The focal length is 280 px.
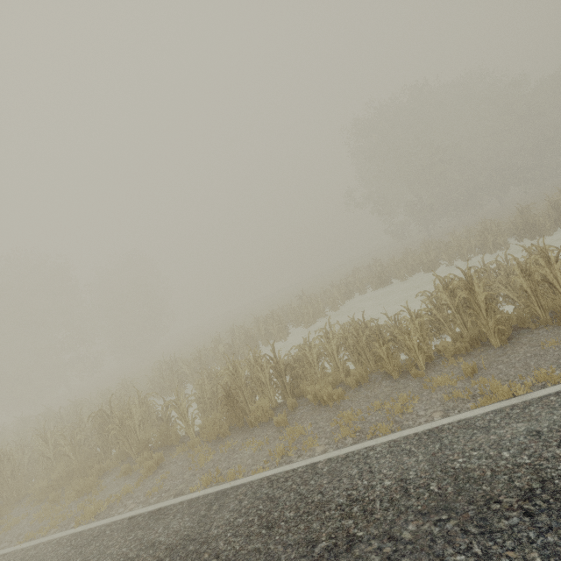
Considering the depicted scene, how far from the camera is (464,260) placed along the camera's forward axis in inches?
679

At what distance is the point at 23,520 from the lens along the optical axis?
817 cm

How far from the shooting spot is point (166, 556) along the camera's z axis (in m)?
4.41

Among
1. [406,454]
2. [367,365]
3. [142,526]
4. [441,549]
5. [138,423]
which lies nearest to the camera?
[441,549]

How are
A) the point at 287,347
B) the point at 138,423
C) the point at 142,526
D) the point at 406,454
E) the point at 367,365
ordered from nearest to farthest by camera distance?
the point at 406,454, the point at 142,526, the point at 367,365, the point at 138,423, the point at 287,347

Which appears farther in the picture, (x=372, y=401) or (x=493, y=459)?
(x=372, y=401)

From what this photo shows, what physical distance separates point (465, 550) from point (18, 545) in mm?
9607

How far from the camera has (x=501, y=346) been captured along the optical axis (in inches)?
256

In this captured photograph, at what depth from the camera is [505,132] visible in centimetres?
3031

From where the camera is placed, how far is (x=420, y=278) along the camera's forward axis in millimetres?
19875

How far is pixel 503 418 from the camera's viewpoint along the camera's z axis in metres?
4.31

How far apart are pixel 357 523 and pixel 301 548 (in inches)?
30.9

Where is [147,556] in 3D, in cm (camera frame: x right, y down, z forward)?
(-216, 449, 457)

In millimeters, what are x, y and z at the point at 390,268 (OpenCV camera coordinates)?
(8273, -890, 21094)

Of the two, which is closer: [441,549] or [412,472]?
[441,549]

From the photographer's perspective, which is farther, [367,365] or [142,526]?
[367,365]

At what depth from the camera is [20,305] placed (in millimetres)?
30297

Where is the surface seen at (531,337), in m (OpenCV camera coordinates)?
(5.69, 1.30, 6.36)

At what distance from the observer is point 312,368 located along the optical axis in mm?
8945

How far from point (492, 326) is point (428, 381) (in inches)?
77.4

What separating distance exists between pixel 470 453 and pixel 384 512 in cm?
147
